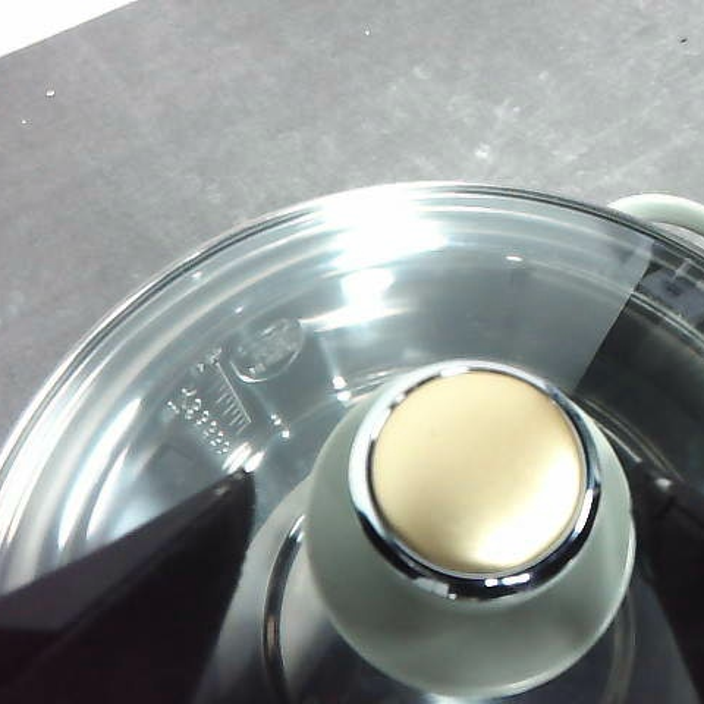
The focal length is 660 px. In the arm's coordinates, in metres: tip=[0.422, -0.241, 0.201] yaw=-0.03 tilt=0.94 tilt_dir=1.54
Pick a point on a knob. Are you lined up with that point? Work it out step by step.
Knob: at (475, 512)
Spot straight below the gripper: (441, 487)
Gap right in the image ~ 0.006 m
Gap up in the image ~ -0.009 m
Image right, in the arm's axes = (cos(yaw), sin(yaw)) = (cos(-0.03), sin(-0.03)) = (1.000, -0.030)
Image up, in the arm's axes = (-sin(yaw), cos(yaw)) = (0.030, 1.000)
Move = gap right * image right + gap up * image up = 0.006 * (1.000, -0.030) + (-0.009) * (0.030, 1.000) = (0.006, -0.009) m
Goal = tip + move = (0.422, -0.241) + (0.006, -0.009) = (0.428, -0.250) m
Distance to move = sqrt(0.006**2 + (-0.009)**2) = 0.011 m
Lined up (within 0.02 m)? 0.011 < 0.02, so yes
